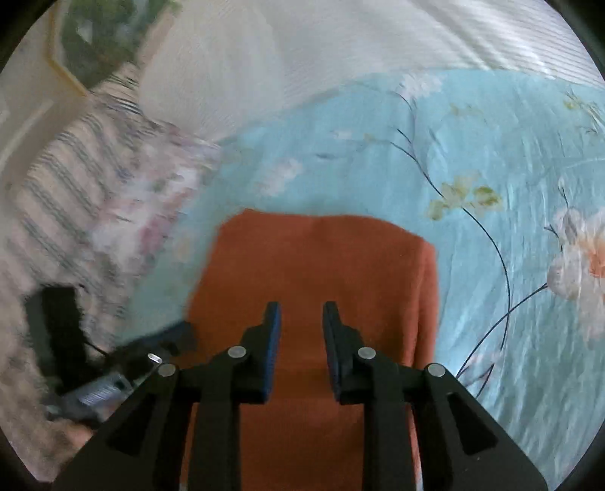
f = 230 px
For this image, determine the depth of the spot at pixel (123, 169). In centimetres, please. 49.6 centimetres
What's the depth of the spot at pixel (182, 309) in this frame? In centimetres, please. 31.6 centimetres
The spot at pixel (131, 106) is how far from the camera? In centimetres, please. 46.5 centimetres
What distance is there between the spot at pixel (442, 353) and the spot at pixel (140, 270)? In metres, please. 0.602 metres
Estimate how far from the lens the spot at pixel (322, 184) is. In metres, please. 0.261 metres
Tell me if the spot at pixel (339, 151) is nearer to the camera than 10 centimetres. no
